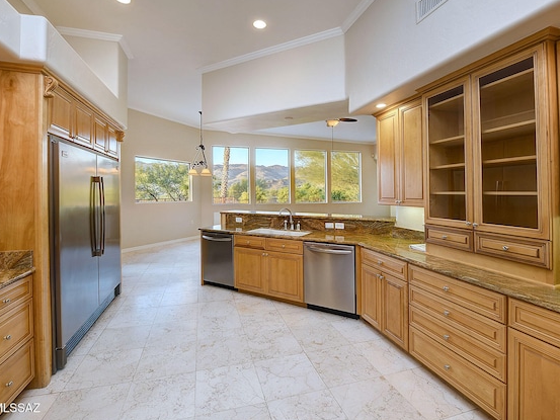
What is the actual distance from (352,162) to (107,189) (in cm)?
826

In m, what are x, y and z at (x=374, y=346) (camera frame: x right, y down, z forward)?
(0.86, 1.25, 2.53)

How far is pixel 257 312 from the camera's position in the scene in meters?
3.26

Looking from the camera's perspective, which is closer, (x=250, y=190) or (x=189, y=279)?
(x=189, y=279)

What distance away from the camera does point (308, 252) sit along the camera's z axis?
3229 mm

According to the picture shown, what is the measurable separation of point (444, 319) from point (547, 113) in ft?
4.58

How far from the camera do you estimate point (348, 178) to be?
9.82 m

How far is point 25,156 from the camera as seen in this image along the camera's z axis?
195cm

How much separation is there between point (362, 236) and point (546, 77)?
2.14 m

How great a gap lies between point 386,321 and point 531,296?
4.26 ft

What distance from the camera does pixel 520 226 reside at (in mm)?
1737

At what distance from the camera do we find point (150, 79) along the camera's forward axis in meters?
4.73

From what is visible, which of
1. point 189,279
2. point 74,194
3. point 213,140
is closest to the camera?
point 74,194

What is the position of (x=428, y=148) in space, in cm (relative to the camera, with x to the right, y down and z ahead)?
(127, -53, 238)

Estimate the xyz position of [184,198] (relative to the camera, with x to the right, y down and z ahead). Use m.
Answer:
(-2.67, -0.31, 7.73)

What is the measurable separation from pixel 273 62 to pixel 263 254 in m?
2.53

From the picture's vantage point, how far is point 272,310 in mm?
3321

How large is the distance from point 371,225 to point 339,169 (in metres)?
6.50

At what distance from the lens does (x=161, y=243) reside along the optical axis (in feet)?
23.4

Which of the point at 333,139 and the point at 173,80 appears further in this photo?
the point at 333,139

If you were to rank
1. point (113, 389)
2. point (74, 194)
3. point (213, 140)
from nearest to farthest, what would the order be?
point (113, 389), point (74, 194), point (213, 140)

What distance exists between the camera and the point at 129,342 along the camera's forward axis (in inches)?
102

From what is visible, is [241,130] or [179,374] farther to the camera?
[241,130]
